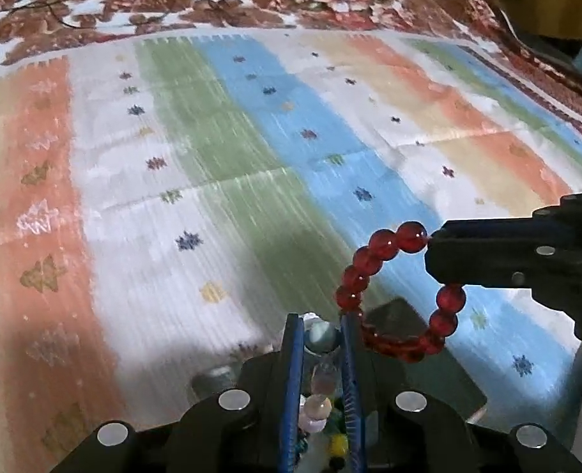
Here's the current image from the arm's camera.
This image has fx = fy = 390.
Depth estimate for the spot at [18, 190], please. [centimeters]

Around 33 centimeters.

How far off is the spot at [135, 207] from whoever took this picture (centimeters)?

Around 35 centimeters.

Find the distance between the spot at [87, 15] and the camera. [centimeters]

Around 65 centimeters.

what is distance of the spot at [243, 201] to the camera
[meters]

Around 0.38 meters.

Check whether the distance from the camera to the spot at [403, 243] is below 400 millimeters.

Yes.

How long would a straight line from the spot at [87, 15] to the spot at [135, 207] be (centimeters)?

Around 60 centimeters.

